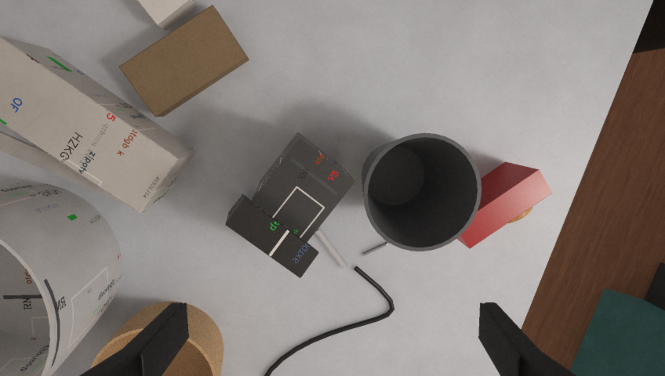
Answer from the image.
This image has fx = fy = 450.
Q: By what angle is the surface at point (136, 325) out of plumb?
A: Roughly 1°.
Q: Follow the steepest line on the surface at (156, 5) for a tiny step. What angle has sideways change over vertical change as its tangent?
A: Roughly 90°.
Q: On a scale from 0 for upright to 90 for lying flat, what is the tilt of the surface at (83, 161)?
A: Roughly 90°.
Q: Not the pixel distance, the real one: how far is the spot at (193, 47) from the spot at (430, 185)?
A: Roughly 23 cm.
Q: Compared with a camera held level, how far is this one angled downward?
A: Roughly 79°.
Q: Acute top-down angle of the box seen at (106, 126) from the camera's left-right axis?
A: Roughly 37°.
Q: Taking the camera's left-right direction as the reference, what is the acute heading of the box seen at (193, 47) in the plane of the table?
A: Roughly 33°.
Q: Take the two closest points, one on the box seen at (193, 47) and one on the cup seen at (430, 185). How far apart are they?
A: Roughly 13 cm.
